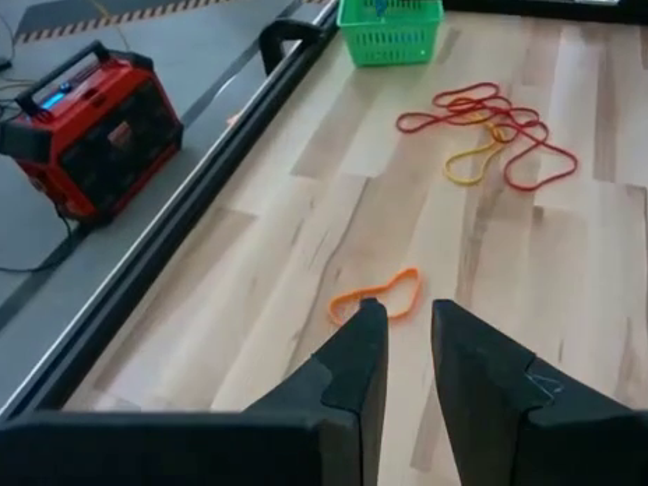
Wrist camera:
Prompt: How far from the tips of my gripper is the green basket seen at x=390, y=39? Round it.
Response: 45 cm.

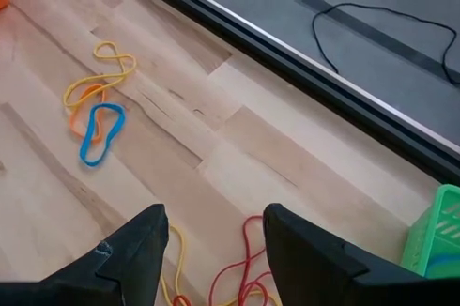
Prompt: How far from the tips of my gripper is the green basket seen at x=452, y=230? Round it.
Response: 23 cm.

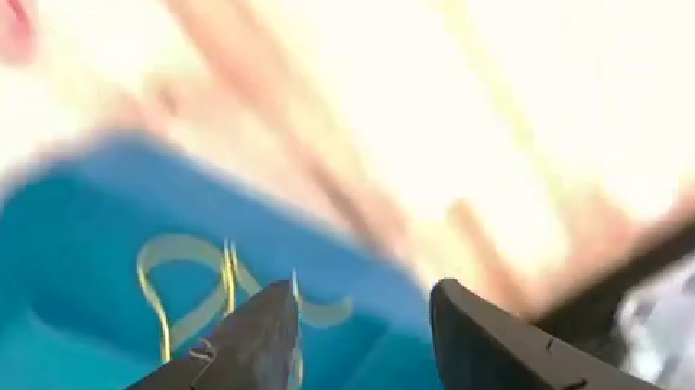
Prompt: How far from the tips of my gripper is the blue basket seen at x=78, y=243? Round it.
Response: 15 cm.

